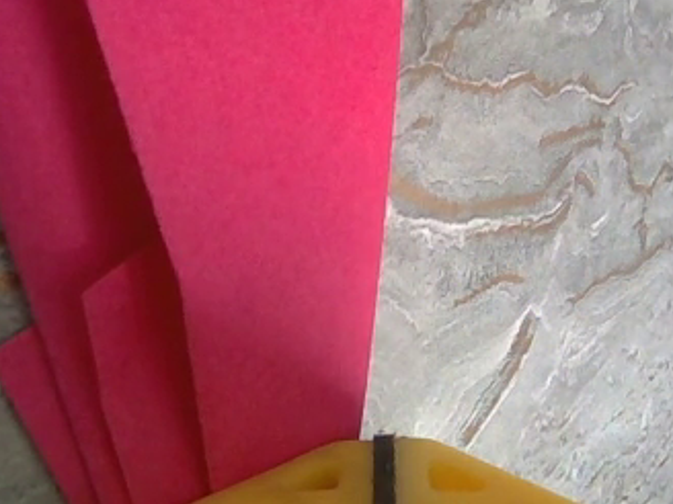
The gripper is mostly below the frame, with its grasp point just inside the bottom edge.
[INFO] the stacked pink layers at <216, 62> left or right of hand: left
